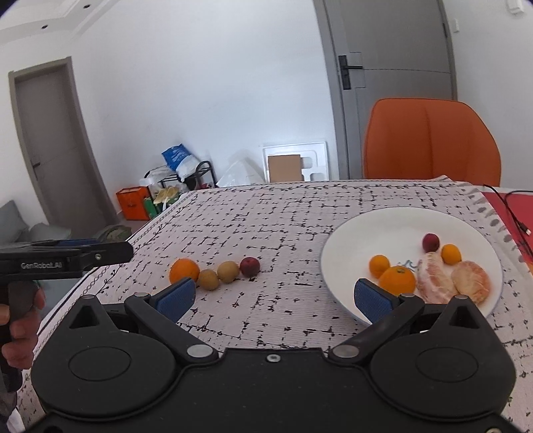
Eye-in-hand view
Operator: If the arm was aimed at the orange at column 398, row 280 but stopped at the red fruit at column 249, row 266, on which side of its target did it miss, right or left?
Robot: left
Operator: From the camera's view, does putting your hand on the left side of the red fruit at column 249, row 266 and pushing move the red fruit at column 249, row 266 toward the orange at column 398, row 280?
Robot: yes
